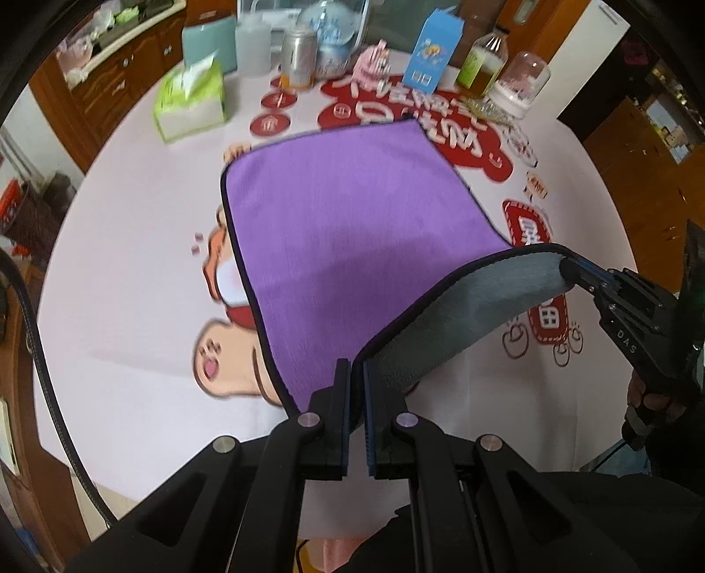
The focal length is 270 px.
What depth does the camera see pixel (489, 234) at in inches?
=> 11.8
Checking: how far is the purple towel at (353, 229) from my camera right now in inches?
=> 10.5
If you measured from the camera, would the round printed table at (132, 282) or pixel (450, 190) be closer?
=> round printed table at (132, 282)
Is pixel (533, 104) farther from the camera than pixel (439, 271)?
=> yes
Where along the depth axis is pixel (522, 366), counting from the camera in inches?
=> 10.3
Work out how far pixel (468, 411) is from the camera's viewpoint. Measure in inches.
=> 9.3
